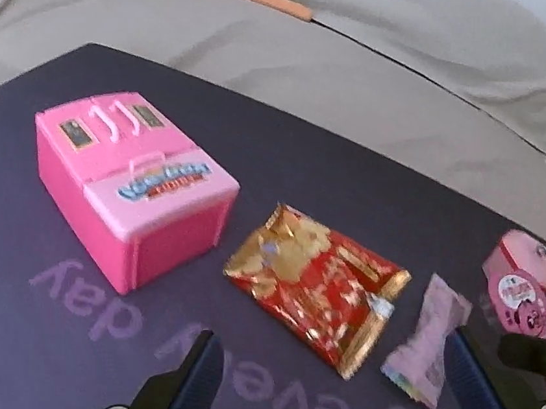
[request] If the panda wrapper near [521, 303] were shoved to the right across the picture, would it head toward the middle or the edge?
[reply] The edge.
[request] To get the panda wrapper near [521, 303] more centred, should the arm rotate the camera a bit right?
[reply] Yes.
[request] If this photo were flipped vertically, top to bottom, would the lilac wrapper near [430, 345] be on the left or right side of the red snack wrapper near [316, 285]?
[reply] Right.
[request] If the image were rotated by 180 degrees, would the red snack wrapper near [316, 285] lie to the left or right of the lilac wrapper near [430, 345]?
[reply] Right.
